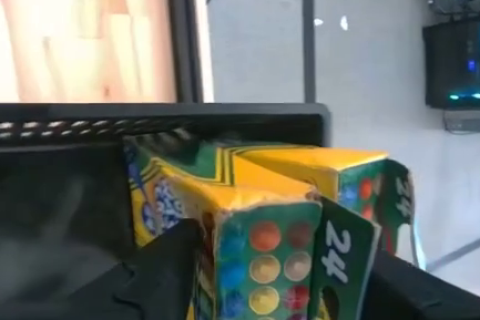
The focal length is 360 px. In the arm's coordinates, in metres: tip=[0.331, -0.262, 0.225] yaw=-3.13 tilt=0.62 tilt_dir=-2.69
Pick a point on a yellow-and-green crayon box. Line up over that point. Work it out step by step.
Yellow-and-green crayon box: pixel (263, 259)
Where the gripper would land: (90, 168)
Error right in the image ≈ -0.016 m, after correcting for the viewing angle (in raw pixels, the point is right of the landing spot)
Error up in the image ≈ 0.001 m
Image right, in the arm's axes = (cos(yaw), sin(yaw)) = (cos(-3.13), sin(-3.13)) = (-1.000, -0.012)
Image up, in the arm's axes = (-sin(yaw), cos(yaw)) = (0.012, -1.000)
Move = error right × image right + error up × image up = -0.016 × (-1.000, -0.012) + 0.001 × (0.012, -1.000) = (0.016, -0.001) m
New position = tip + move = (0.331, -0.262) + (0.016, -0.001) = (0.347, -0.263) m
Distance to move = √(0.016² + (-0.001)²) = 0.016 m
Lined up already (within 0.02 m)? 0.016 < 0.02, so yes
